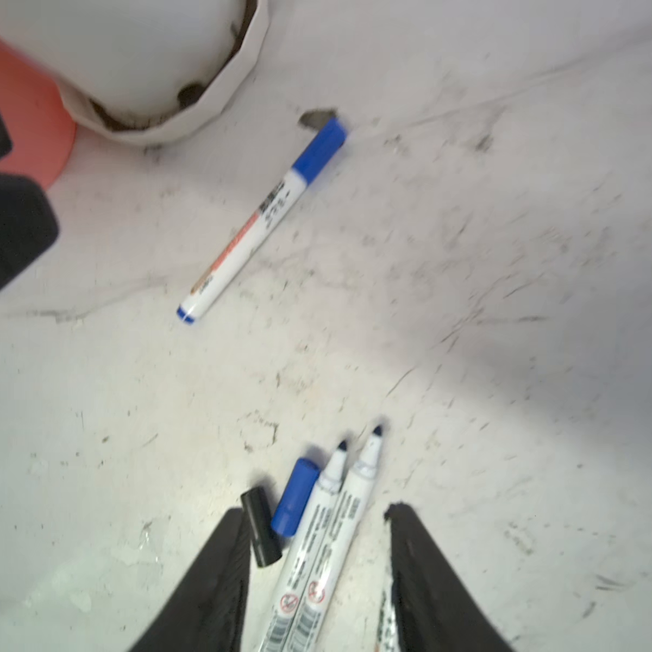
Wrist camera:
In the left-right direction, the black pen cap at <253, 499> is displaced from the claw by 0.033 meters left.
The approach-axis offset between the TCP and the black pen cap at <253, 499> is 0.071 meters.
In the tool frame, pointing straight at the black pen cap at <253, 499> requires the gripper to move down.
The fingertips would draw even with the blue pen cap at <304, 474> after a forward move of 0.072 meters.
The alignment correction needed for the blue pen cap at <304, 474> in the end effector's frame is 0.006 meters left and 0.063 meters down.
